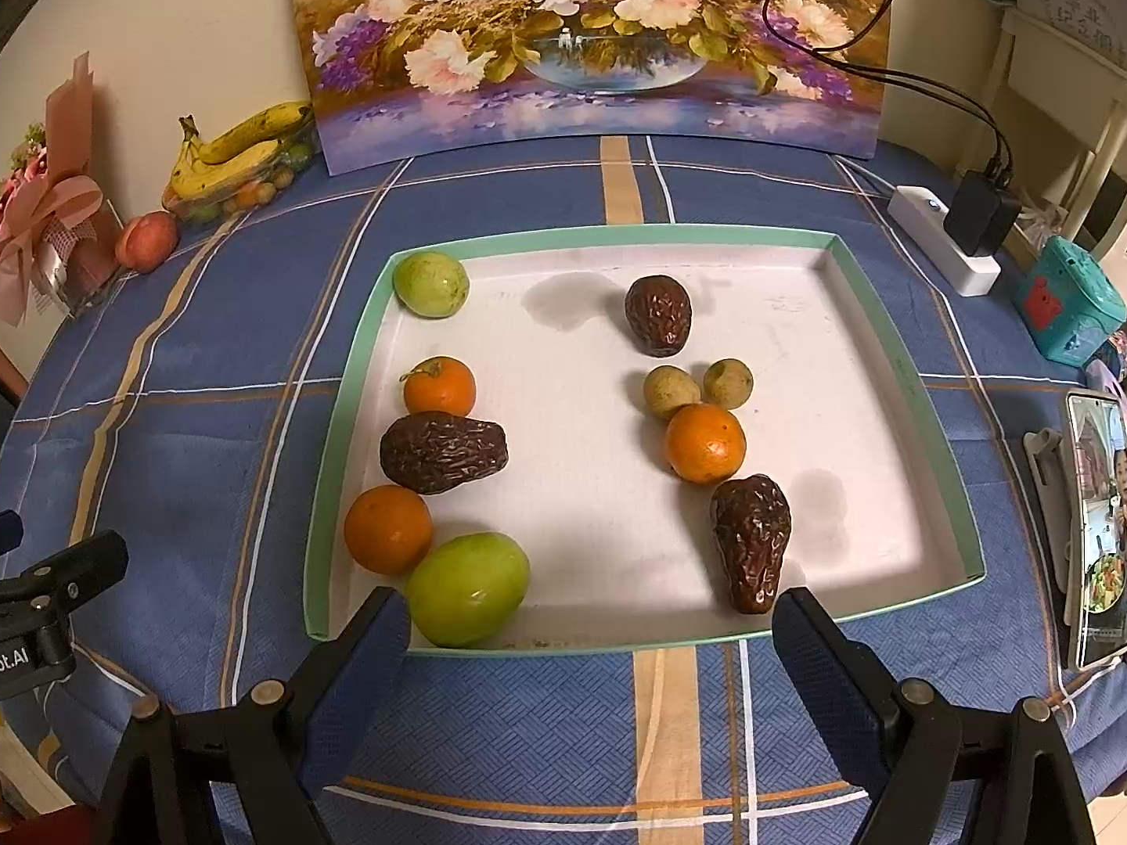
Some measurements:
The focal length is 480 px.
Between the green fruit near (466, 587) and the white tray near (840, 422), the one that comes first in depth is the green fruit.
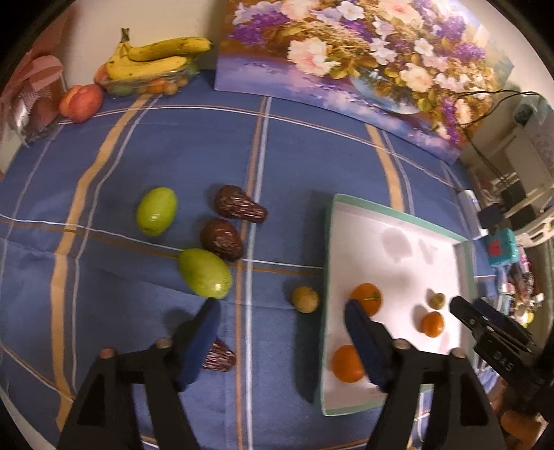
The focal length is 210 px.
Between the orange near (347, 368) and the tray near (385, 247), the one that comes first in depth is the orange.
